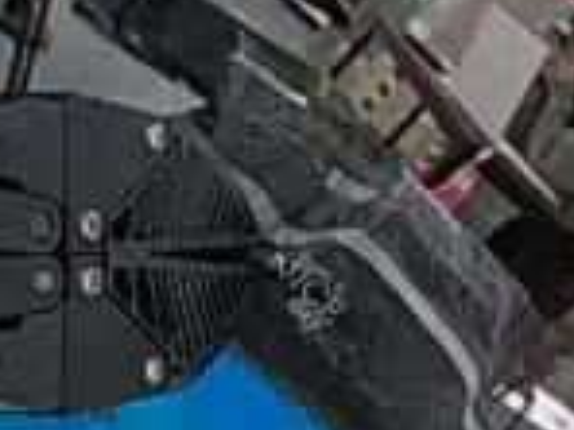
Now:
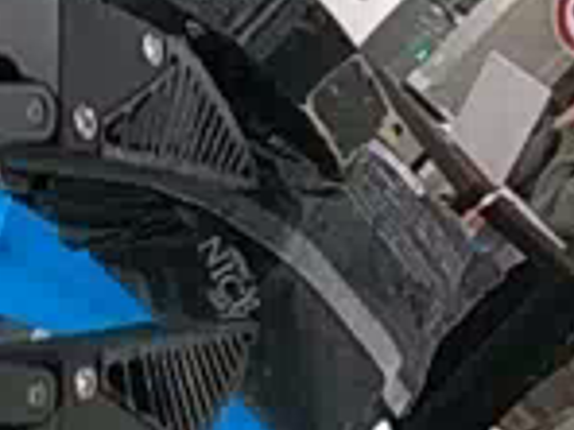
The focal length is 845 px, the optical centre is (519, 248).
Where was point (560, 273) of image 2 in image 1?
[553, 229]
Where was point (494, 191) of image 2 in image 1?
[491, 147]
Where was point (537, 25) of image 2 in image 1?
out of view
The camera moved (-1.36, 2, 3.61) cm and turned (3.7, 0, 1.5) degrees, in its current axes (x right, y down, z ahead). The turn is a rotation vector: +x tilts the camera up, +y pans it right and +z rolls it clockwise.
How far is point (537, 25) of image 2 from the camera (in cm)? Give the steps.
Same point in image 1: out of view, so can't triangulate
Depth by eye: about 614.0 cm
